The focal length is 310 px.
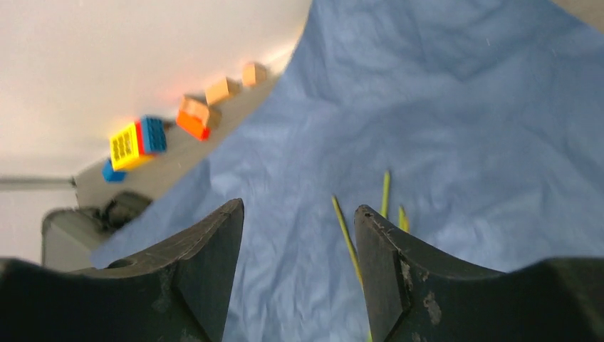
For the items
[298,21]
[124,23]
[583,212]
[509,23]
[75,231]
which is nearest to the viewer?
[583,212]

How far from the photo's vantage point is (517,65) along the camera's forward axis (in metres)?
0.27

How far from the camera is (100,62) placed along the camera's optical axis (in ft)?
1.22

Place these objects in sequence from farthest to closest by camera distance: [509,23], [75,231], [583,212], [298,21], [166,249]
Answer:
[75,231]
[298,21]
[509,23]
[583,212]
[166,249]

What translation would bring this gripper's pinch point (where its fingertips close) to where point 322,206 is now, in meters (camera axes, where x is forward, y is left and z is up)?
(0.225, -0.025, -0.026)

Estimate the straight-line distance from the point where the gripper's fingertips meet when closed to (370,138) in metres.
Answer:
0.22

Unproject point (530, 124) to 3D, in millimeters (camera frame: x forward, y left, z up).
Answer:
(264, -196, 41)

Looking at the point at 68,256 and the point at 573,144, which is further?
the point at 68,256

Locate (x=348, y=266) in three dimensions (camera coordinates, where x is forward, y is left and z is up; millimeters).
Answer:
(353, -51, -109)

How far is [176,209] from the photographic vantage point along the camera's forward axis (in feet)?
1.30

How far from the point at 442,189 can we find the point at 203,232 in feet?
0.87

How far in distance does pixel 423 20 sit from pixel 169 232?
14.51 inches

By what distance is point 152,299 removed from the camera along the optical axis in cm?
6.0

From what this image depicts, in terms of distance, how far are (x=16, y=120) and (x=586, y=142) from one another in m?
0.72

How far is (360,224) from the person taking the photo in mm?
128

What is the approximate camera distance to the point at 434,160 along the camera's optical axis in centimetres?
30.7

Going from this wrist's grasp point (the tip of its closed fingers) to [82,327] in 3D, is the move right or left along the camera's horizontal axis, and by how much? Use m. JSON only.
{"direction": "left", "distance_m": 0.031}

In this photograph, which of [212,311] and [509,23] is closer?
[212,311]

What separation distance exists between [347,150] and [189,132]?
29.5 centimetres

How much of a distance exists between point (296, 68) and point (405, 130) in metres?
0.15

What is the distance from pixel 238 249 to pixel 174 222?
288 mm

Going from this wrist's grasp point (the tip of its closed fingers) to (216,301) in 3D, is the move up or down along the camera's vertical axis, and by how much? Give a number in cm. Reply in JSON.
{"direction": "down", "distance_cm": 2.7}

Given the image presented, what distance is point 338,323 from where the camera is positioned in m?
0.35

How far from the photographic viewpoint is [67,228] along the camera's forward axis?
0.56 meters

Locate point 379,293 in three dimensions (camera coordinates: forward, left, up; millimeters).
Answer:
(98, -24, -39)

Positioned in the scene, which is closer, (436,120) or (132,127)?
(436,120)

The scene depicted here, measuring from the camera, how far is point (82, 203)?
29.73 inches
